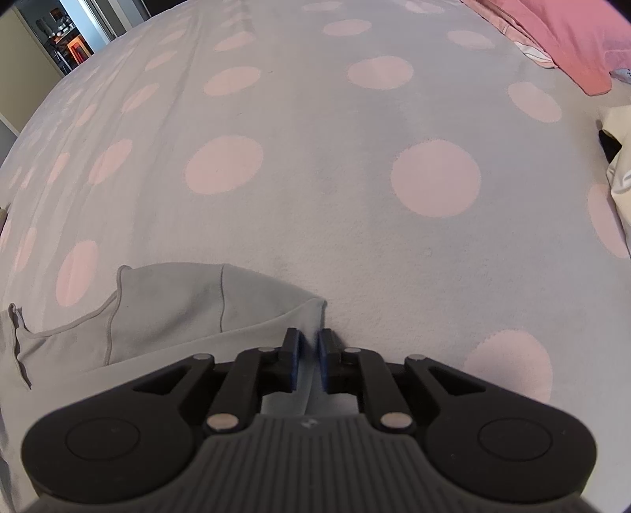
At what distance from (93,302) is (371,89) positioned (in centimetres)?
33.4

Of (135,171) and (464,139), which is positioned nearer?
(464,139)

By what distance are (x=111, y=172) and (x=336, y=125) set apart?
26.9 cm

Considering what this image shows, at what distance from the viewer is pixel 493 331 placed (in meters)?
0.151

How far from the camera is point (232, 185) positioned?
0.762 feet

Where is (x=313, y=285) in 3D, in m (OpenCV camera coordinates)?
(0.001, 0.012, 0.184)

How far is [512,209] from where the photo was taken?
179mm

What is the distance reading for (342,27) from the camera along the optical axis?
334 mm

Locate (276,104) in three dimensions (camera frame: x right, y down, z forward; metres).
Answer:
(-0.036, -0.164, 0.268)

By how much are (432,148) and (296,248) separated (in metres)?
0.137

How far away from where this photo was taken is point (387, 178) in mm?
207

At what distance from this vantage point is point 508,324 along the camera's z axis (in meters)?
0.151

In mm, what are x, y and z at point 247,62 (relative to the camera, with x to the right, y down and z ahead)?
(-87, -276, 326)

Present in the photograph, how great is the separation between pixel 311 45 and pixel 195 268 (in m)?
0.338

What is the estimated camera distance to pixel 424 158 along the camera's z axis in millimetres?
209

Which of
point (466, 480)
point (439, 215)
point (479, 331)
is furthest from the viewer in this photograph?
point (439, 215)

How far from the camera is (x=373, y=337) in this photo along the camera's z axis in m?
0.165

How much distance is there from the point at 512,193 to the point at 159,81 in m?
0.505

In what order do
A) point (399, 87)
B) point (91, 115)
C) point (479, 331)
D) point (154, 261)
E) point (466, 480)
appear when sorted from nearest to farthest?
point (466, 480) < point (479, 331) < point (154, 261) < point (399, 87) < point (91, 115)

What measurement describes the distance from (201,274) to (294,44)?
351 mm

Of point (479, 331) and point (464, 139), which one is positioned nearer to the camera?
point (479, 331)

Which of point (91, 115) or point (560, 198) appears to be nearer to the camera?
point (560, 198)

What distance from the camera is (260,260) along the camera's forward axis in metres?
0.199
